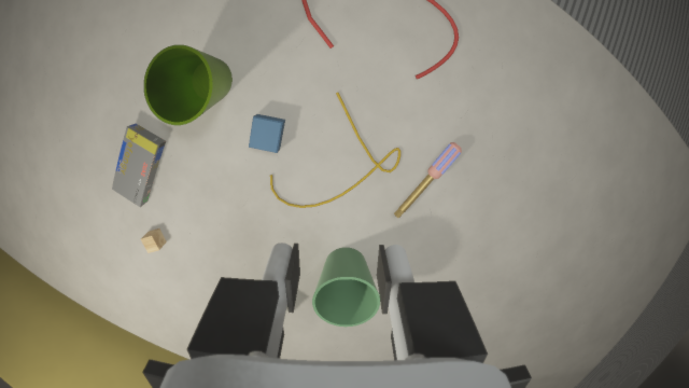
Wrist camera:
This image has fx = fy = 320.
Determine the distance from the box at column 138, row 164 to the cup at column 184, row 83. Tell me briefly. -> Roughly 11.7 cm.
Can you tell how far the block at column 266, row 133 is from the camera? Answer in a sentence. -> I'd estimate 32.0 cm.
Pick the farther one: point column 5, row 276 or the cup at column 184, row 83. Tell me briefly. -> Point column 5, row 276.
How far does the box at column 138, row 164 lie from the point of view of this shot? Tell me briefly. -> Looks like 32.8 cm.
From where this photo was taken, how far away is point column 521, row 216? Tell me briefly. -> Maybe 38.1 cm.
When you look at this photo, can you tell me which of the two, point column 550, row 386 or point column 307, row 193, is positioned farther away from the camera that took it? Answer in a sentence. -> Point column 550, row 386 is more distant.
